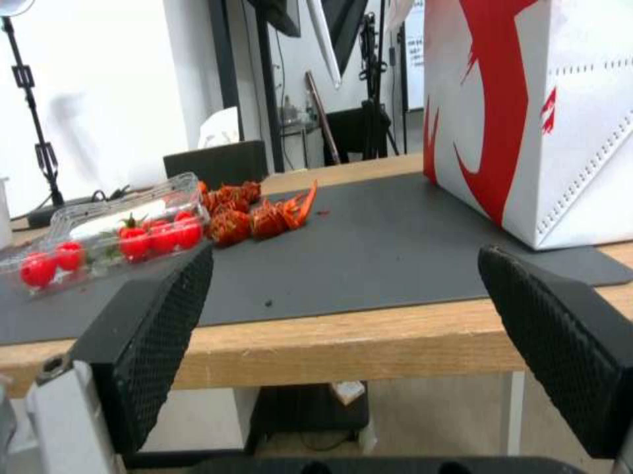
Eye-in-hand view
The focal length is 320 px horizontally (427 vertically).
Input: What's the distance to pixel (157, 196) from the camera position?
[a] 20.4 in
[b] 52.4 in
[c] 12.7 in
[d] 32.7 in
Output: a
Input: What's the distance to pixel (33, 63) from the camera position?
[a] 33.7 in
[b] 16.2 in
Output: a
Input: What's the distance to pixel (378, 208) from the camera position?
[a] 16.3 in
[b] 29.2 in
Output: a
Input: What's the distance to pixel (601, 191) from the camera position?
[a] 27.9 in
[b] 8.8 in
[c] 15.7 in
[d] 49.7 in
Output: b
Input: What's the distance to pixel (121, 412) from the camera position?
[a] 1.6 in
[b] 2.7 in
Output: b
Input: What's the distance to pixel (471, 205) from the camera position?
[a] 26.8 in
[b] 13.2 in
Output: b
